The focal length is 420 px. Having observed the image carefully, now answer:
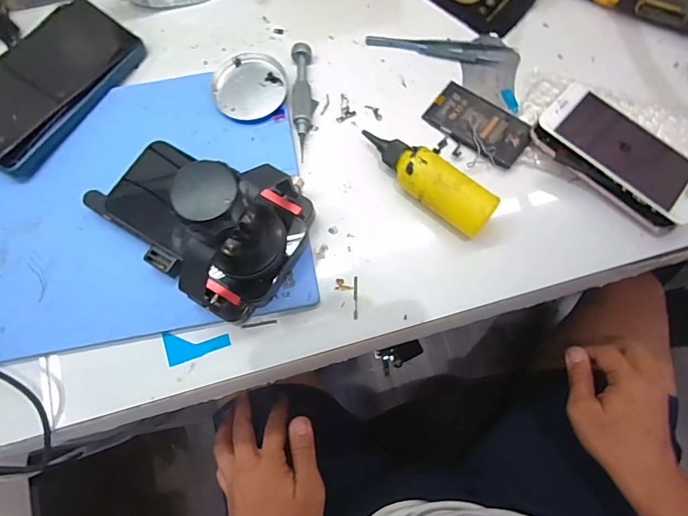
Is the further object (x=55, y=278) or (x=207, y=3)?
(x=207, y=3)

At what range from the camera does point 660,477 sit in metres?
0.325

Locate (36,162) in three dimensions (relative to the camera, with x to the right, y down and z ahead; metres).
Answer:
(-0.251, -0.076, 0.367)

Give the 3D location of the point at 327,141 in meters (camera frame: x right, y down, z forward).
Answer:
(-0.013, -0.098, 0.370)

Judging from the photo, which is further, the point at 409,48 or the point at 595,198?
the point at 409,48

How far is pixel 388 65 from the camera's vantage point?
0.392 metres

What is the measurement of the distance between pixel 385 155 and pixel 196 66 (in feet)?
0.649

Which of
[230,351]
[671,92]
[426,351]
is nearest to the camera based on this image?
[230,351]

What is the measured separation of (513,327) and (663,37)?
0.770m

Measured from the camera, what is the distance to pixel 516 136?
0.349 m

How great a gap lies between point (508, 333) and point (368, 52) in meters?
0.845

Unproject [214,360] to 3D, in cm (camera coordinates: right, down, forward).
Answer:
(-9.7, 7.8, 32.0)

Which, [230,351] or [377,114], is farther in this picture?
[377,114]

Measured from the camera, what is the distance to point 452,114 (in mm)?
366

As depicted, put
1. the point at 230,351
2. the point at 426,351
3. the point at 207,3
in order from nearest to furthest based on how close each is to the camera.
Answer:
the point at 230,351, the point at 207,3, the point at 426,351

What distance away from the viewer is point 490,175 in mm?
354

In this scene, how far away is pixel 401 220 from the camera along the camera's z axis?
13.58 inches

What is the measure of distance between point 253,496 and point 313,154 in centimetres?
30.0

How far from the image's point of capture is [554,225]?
333mm

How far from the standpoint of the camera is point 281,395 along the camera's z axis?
1.468 feet

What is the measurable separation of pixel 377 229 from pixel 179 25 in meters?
0.273

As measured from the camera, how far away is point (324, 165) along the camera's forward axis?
0.365 meters

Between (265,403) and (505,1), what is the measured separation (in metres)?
0.456
